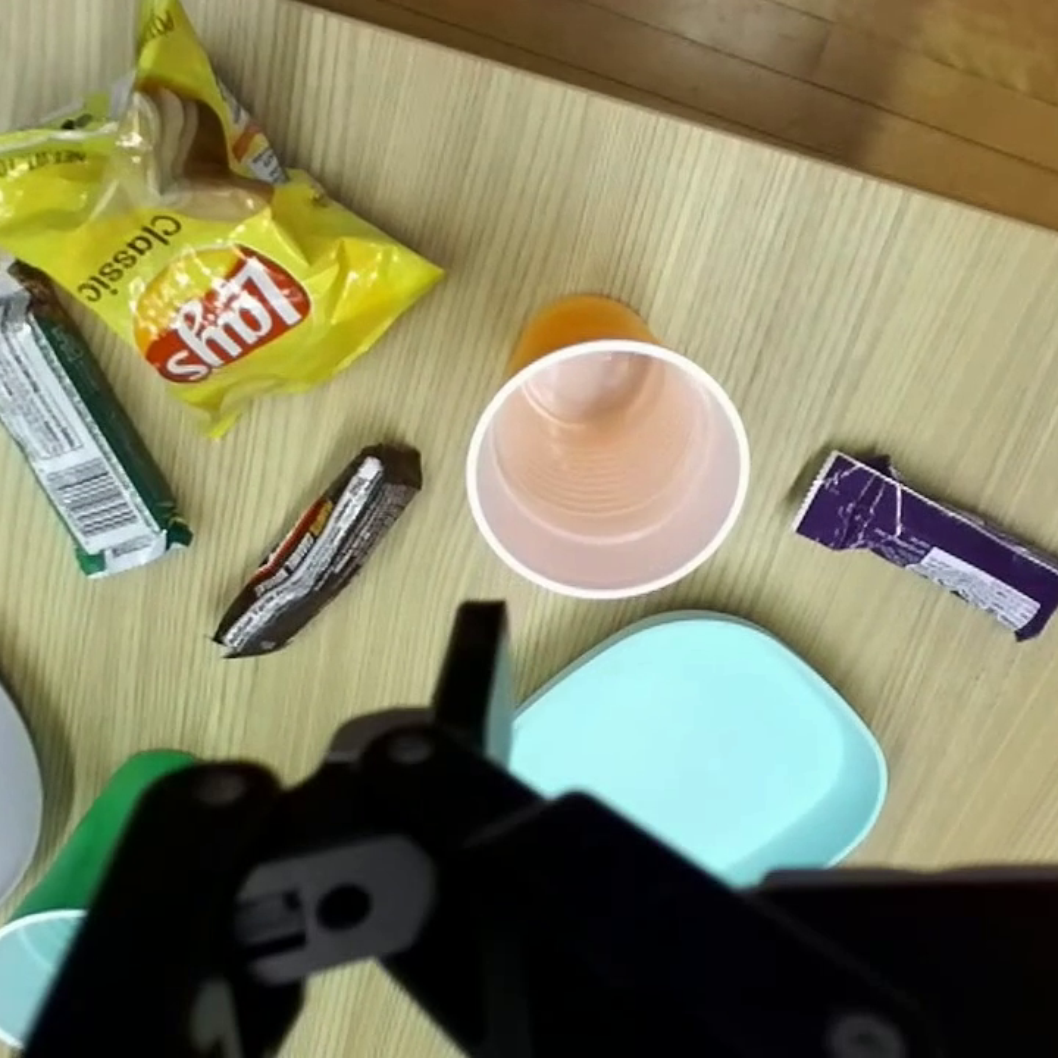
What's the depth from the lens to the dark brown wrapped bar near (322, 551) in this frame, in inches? Approximately 18.0 in
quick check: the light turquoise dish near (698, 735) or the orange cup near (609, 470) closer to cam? The orange cup
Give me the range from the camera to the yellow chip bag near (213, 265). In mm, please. Approximately 358 mm
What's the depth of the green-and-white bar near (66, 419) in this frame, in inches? Approximately 16.6 in
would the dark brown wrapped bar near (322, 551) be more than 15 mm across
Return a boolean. True
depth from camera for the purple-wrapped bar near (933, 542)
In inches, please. Approximately 18.8 in
